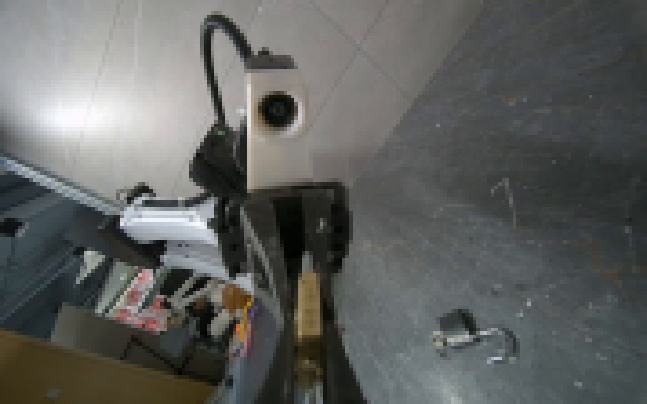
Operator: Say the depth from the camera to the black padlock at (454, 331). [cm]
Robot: ~25.1 cm
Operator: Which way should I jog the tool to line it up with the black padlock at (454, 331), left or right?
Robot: Right
